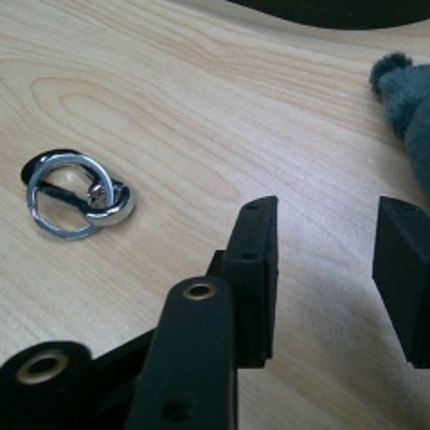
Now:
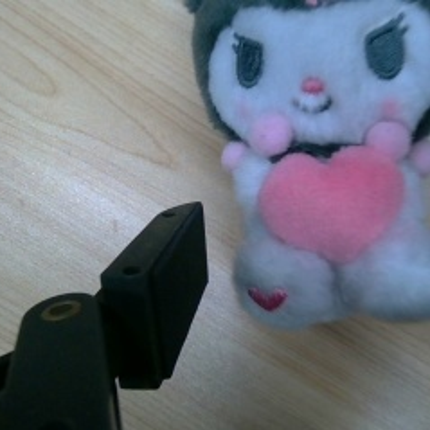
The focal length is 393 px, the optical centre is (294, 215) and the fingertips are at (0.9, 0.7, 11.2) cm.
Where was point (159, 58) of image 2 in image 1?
[340, 172]
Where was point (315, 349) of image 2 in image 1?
out of view
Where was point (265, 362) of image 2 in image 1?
out of view
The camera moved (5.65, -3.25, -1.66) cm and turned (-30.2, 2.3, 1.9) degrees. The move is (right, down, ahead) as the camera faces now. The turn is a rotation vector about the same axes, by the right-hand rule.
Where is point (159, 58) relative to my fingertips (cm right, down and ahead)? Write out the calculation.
In image 1: (340, 172)
Lens distortion: small
With the camera's turn undone = (340, 172) rotated by (30.2, -2.3, -1.9) degrees = (327, -76)
Disparity in x = 327 − 159 = 168 px
Pixels from centre = 327 − 294 = 33 px
Depth = (focal length × move right − pixels from centre × move ahead) ÷ disparity = (393 × 5.65 − 33 × (-1.66)) ÷ 168 = (2220.45 − (-54.78)) ÷ 168 = 2275.23 ÷ 168 = 13.5 cm
Right of the camera = (x − centre x) × depth ÷ focal length = (159 − 294) × 13.5 ÷ 393 = -4.6 cm
Down from the camera = (y − centre y) × depth ÷ focal length = (58 − 215) × 13.5 ÷ 393 = -5.4 cm
From the fingertips = (right, down, depth) − fingertips = (-4.6, -5.4, 13.5) − (0.9, 0.7, 11.2) = (-5.5, -6.1, 2.3) cm
Between the fingers? no
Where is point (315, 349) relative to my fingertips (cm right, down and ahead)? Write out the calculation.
In image 1: out of view, so can't triangulate
Estimated depth ≈ 13.3 cm
Right of the camera = (x − centre x) × depth ÷ focal length = (315 − 294) × 13.3 ÷ 393 = 0.7 cm
Down from the camera = (y − centre y) × depth ÷ focal length = (349 − 215) × 13.3 ÷ 393 = 4.5 cm
From the fingertips = (right, down, depth) − fingertips = (0.7, 4.5, 13.3) − (0.9, 0.7, 11.2) = (-0.2, 3.8, 2.1) cm
Between the fingers? no
